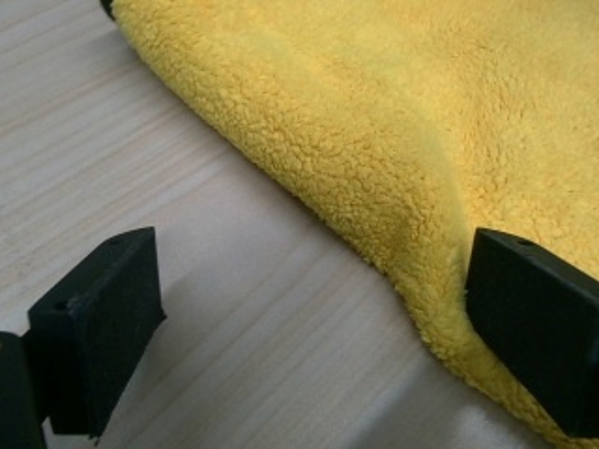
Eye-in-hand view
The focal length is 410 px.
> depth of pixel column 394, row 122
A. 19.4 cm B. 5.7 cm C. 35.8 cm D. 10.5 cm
D
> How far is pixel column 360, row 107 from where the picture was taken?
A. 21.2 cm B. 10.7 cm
B
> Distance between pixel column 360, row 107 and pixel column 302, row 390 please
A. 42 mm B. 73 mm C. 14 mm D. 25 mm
B
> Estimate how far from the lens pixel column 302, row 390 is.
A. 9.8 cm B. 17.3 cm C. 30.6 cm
A
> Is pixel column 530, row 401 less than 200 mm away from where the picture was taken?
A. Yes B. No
A
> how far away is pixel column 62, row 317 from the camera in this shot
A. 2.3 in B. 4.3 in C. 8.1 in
A
